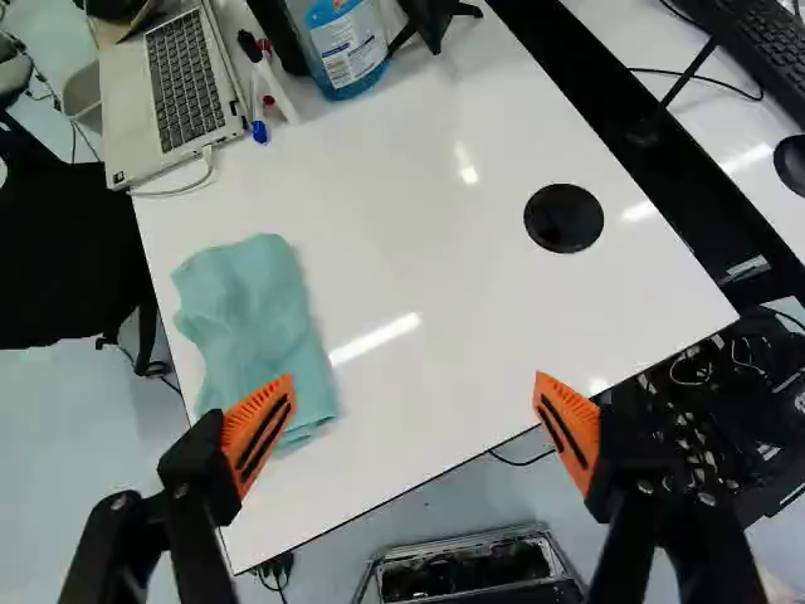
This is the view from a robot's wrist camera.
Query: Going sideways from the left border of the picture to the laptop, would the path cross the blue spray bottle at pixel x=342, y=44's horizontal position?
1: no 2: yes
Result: 1
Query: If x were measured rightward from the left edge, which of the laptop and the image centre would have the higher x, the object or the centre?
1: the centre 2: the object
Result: 1
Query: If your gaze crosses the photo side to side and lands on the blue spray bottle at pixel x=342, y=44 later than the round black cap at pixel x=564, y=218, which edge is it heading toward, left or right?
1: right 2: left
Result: 2
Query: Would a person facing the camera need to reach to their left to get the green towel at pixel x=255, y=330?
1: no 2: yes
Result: 1
